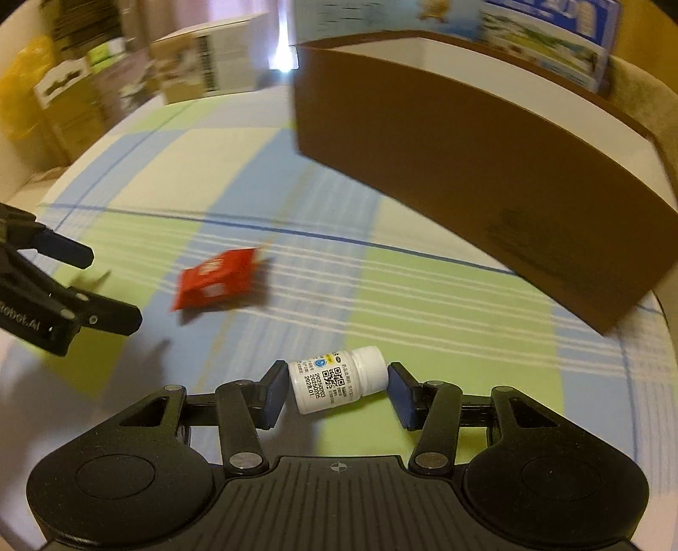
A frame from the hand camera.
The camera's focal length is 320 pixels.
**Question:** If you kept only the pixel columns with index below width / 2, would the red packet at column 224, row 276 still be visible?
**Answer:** yes

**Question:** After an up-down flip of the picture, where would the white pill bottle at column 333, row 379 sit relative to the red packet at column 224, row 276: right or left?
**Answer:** right

